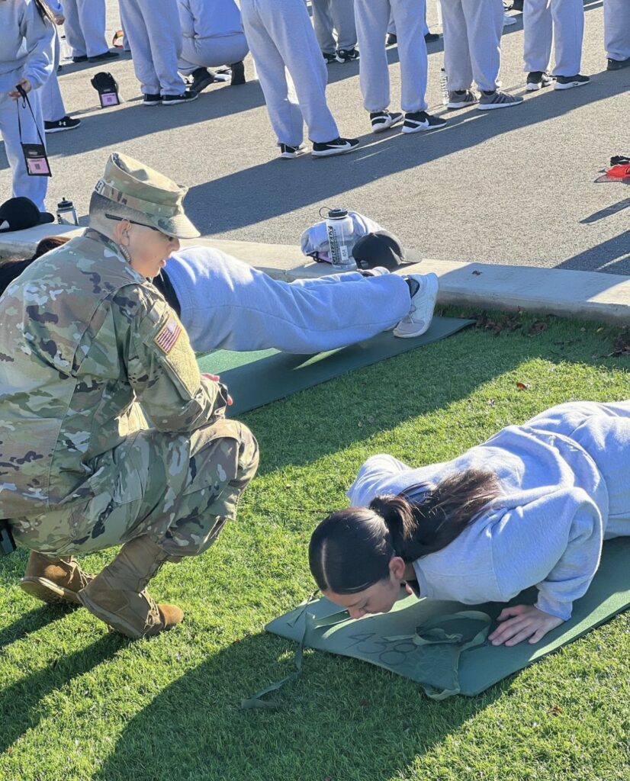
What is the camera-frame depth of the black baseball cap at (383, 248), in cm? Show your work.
Edges: (353, 254), (421, 259)
True span across the view: about 35.3 cm
Span in pixels = sqrt((421 - 353)^2 + (259 - 254)^2) = 68 px
Focal length: about 1050 px
Distance = focal length * true span / span in pixels = 1050 * 35.3 / 68 = 545.1 cm
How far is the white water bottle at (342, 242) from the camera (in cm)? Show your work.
Edges: (337, 208), (345, 270)
True span across the view: about 33.0 cm
Span in pixels = sqrt((345 - 337)^2 + (270 - 208)^2) = 63 px
Distance = focal length * true span / span in pixels = 1050 * 33.0 / 63 = 550.0 cm
